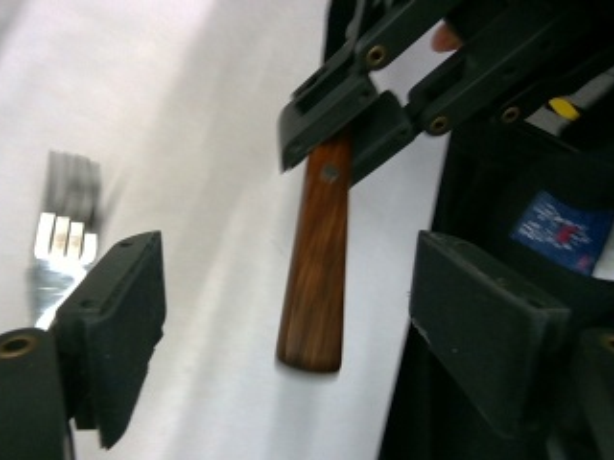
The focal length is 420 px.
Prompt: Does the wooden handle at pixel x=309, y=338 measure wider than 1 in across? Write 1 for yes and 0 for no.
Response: 0

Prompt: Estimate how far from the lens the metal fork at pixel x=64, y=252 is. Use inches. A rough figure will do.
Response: ~7 in

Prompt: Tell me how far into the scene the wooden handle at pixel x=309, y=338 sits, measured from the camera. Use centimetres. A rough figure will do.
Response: ~11 cm

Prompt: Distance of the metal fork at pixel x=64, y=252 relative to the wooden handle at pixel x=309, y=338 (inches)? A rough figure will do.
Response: ~5 in

